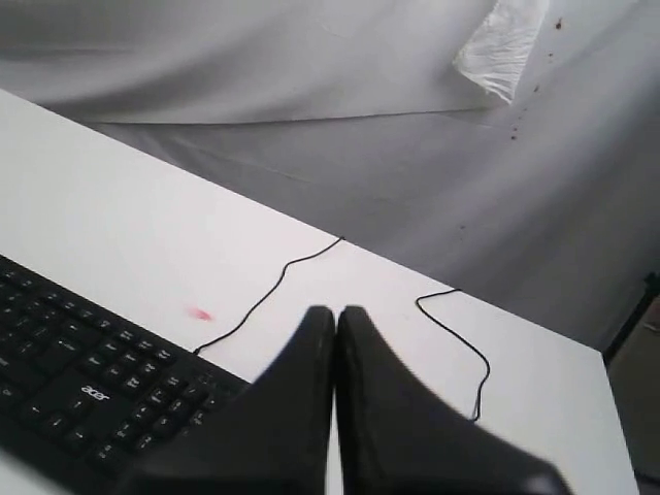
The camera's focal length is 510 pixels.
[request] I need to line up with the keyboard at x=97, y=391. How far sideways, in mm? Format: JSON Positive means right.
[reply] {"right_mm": -175}
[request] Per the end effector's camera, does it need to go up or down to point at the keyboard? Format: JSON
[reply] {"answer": "down"}
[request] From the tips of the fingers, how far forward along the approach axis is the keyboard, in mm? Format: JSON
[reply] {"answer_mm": 222}
